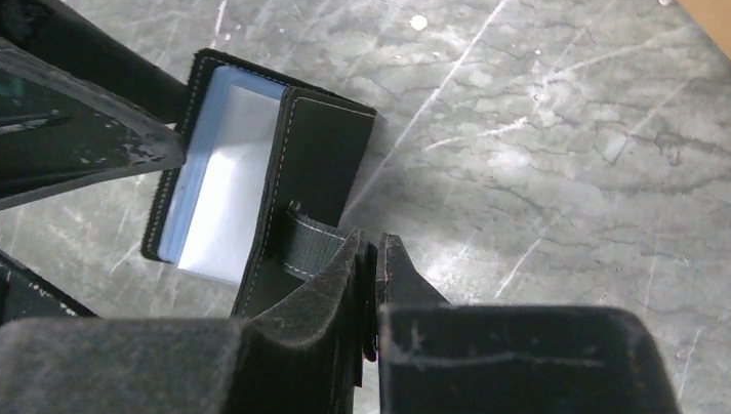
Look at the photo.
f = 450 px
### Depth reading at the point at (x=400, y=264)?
113 mm

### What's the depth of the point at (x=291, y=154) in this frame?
163 mm

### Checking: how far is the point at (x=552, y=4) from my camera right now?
173 mm

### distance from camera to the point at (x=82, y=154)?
153 mm

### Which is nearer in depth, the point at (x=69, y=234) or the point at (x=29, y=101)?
the point at (x=29, y=101)

